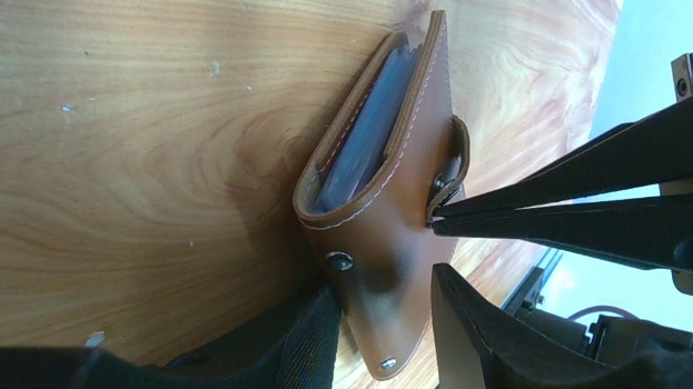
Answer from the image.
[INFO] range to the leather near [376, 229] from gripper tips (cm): 3.9
